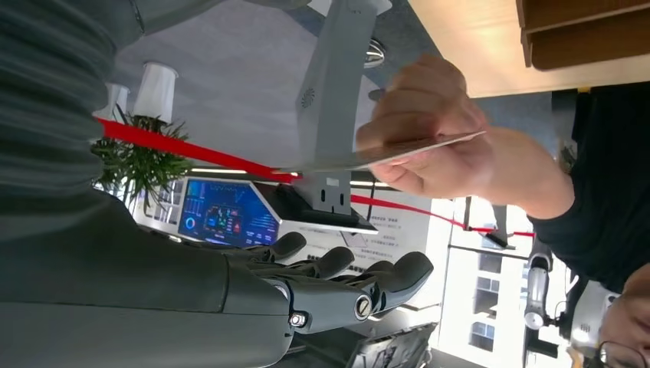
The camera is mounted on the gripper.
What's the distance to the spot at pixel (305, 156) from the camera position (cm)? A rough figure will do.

142 cm

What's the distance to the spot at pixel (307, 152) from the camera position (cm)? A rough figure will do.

141 cm

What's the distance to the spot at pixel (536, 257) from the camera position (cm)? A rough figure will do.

178 cm

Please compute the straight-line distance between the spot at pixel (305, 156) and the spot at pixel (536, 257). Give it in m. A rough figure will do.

1.39 m

